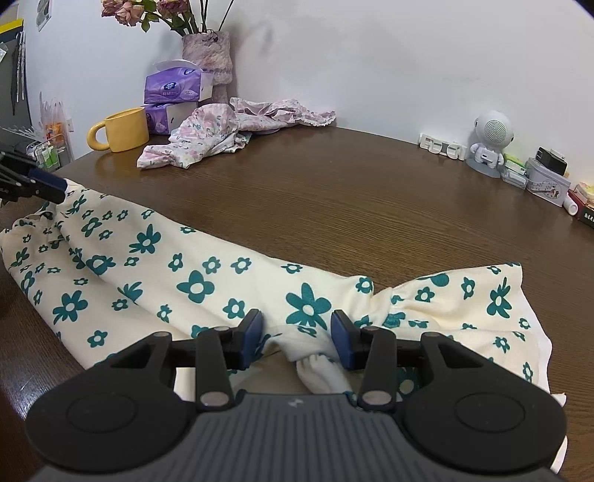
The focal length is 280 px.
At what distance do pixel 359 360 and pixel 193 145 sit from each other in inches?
14.99

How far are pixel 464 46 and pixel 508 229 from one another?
398 millimetres

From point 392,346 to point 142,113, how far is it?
1.934ft

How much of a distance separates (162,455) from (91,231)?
25.2 centimetres

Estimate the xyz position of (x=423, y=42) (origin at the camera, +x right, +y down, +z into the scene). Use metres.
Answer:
(0.255, -0.428, 0.397)

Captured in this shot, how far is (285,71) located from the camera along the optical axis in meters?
0.557

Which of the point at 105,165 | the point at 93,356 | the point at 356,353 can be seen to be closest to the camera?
the point at 356,353

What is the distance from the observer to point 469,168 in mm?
440

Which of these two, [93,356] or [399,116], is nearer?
[93,356]

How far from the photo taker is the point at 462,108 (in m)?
0.442

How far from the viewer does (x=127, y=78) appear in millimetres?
743

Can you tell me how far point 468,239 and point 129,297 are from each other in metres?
0.313

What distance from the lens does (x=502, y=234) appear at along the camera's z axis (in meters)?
0.266

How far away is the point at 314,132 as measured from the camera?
20.69 inches

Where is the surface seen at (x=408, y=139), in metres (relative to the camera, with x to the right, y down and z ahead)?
(0.243, -0.249, 0.536)

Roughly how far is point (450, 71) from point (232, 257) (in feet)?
1.837

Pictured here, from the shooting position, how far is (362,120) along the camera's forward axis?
0.558 m

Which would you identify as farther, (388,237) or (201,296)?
(388,237)

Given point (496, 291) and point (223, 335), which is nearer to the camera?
point (223, 335)

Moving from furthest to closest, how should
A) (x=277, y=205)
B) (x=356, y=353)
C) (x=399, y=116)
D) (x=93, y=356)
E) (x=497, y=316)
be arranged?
(x=399, y=116)
(x=277, y=205)
(x=497, y=316)
(x=93, y=356)
(x=356, y=353)

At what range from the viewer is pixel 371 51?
45.6 cm

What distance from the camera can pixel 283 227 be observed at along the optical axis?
25.2 cm

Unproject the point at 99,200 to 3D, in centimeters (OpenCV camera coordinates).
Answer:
(-21.8, -5.9, 24.5)
